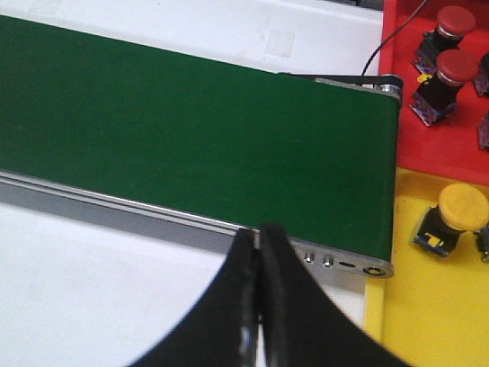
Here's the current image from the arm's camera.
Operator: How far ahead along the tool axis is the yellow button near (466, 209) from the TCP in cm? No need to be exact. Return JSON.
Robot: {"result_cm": 19}
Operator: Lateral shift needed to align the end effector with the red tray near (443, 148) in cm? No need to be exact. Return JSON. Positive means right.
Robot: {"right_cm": 18}
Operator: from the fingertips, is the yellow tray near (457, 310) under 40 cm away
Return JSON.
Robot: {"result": true}
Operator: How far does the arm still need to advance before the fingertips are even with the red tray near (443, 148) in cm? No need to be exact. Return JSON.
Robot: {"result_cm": 32}
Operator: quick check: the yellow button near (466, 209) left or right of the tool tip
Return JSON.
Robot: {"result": "right"}
